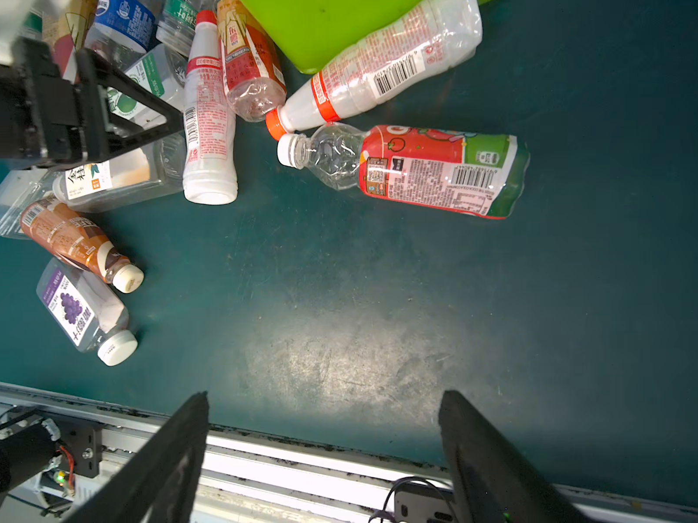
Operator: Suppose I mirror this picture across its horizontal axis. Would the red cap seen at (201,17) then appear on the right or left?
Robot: left
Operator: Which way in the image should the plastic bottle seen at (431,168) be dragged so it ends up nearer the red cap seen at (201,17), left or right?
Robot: left
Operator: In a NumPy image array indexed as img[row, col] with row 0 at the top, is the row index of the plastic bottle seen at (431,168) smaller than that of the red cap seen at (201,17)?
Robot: no
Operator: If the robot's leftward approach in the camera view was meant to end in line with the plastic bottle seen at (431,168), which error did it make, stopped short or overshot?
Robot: overshot
